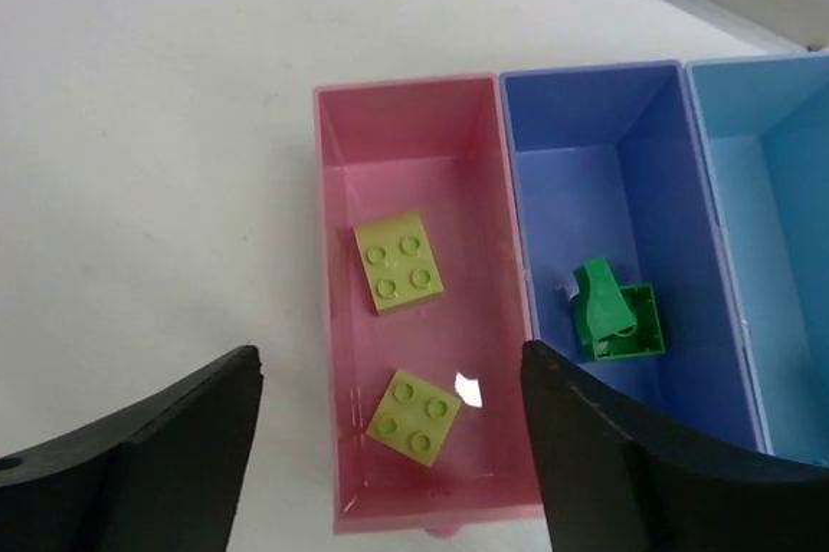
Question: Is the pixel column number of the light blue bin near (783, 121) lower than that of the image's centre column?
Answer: no

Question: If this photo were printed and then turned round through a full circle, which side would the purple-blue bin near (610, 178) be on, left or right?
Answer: right

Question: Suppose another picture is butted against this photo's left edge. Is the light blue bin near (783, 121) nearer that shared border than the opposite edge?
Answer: no

